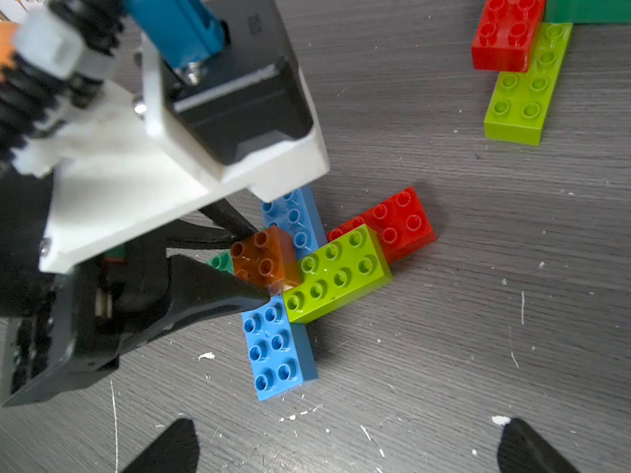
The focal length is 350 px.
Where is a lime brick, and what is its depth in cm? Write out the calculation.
Location: (524, 91)
Opposite edges: (501, 72), (553, 88)
Size in pixels = sqrt((553 - 501)^2 + (88 - 72)^2) = 54 px
True size: about 3.0 cm
Distance from the camera = focal length * true size / size in pixels = 350 * 3.0 / 54 = 19.4 cm
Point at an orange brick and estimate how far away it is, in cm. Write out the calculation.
Location: (266, 265)
Opposite edges: (253, 235), (278, 294)
Size in pixels = sqrt((278 - 253)^2 + (294 - 235)^2) = 64 px
True size: about 3.4 cm
Distance from the camera = focal length * true size / size in pixels = 350 * 3.4 / 64 = 18.6 cm
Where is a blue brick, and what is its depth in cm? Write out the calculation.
Location: (280, 354)
Opposite edges: (248, 352), (308, 338)
Size in pixels = sqrt((308 - 248)^2 + (352 - 338)^2) = 62 px
True size: about 3.5 cm
Distance from the camera = focal length * true size / size in pixels = 350 * 3.5 / 62 = 19.8 cm
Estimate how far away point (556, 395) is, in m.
0.18
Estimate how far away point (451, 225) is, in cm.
22.2
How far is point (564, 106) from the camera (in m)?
0.21
